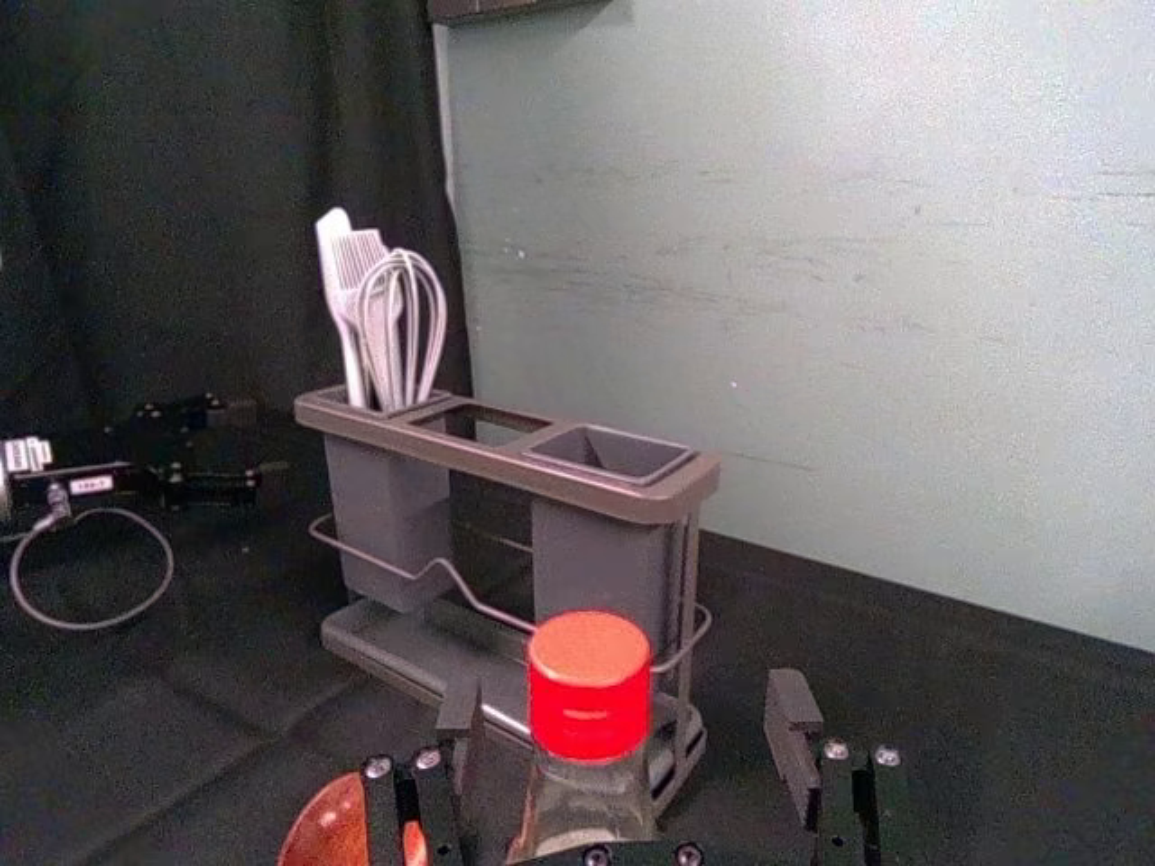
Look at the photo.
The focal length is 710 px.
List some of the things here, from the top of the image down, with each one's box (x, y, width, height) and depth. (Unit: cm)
1. gray utensil holder: [525, 424, 170, 61], 33.4 cm
2. gray utensil holder: [325, 437, 128, 175], 38.3 cm
3. gray utensil holder: [532, 500, 148, 157], 31.3 cm
4. bottle with red cap: [507, 612, 150, 252], 15.7 cm

